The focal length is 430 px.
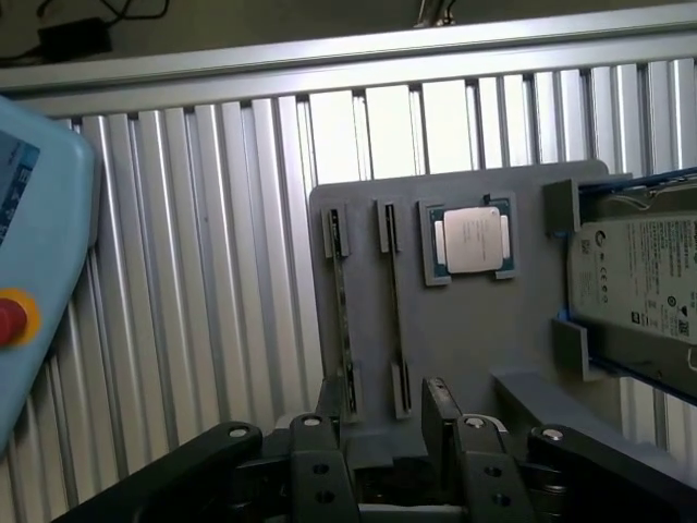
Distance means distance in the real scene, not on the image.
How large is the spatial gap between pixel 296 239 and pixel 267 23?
104.8 centimetres

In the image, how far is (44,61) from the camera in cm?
114.7

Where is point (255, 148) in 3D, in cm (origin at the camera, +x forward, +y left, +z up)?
(30.4, 6.5, 8.4)

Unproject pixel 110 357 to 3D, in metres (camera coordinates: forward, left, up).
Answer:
(0.312, 0.174, -0.067)

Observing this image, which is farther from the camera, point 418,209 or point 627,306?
point 418,209

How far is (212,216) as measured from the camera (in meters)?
0.30

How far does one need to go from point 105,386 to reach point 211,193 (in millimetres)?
161

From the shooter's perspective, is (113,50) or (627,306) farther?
(113,50)

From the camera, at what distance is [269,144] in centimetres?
30.2

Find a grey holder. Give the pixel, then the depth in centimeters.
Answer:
(467, 361), 30.1 centimeters

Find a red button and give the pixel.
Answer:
(10, 321)

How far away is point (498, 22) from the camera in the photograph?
0.29m

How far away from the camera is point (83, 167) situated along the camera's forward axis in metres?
0.27

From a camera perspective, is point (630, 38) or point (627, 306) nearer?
point (627, 306)

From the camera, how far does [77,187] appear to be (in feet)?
0.88

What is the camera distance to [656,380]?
0.717 feet

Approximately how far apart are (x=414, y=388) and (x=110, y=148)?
274 mm

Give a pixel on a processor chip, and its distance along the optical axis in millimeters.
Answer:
(472,239), 283 millimeters

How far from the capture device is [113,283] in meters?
0.31

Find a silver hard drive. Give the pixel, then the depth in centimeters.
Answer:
(643, 272), 21.8 centimeters

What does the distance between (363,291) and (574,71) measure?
214 millimetres

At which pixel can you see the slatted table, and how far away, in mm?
(195, 272), 306 mm
